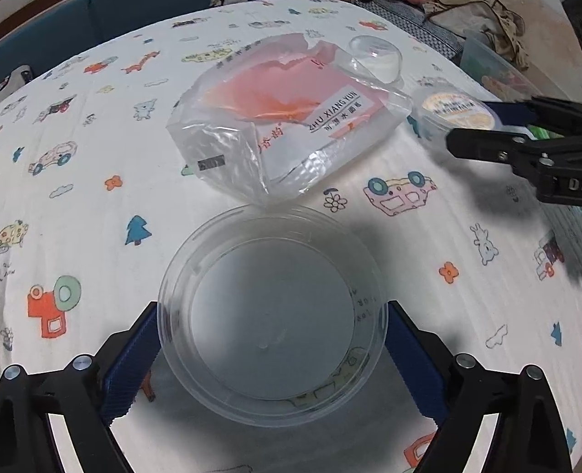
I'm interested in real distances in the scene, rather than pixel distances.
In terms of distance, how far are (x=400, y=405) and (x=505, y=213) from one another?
151mm

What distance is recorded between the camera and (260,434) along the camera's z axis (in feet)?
0.318

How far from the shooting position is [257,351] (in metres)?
0.114

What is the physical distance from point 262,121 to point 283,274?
0.073 metres

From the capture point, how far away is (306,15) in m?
0.306

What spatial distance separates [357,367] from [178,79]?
0.253 meters

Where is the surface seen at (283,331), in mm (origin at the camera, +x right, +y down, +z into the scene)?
(-3, 42, 119)

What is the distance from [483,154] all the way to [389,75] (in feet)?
0.431

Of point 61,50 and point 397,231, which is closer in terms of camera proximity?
point 397,231

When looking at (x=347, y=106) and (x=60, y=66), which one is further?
(x=60, y=66)

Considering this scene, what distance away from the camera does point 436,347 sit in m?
0.078

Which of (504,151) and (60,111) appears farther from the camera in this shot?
(60,111)

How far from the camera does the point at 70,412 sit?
0.042 metres

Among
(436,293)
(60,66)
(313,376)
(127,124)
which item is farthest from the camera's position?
(60,66)

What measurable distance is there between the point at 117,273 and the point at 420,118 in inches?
8.75

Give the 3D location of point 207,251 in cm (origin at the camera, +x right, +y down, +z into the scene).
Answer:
(-4.0, 0.7, 13.1)

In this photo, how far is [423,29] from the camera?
74.1cm

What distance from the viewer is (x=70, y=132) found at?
0.565 ft

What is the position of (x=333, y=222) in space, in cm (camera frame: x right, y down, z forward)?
(2.1, -0.7, 13.8)

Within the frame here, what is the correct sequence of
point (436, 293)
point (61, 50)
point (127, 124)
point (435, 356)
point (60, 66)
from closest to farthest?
point (435, 356)
point (436, 293)
point (127, 124)
point (60, 66)
point (61, 50)

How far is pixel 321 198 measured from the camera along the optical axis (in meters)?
0.153

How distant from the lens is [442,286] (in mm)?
133

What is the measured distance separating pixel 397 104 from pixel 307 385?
15.8cm
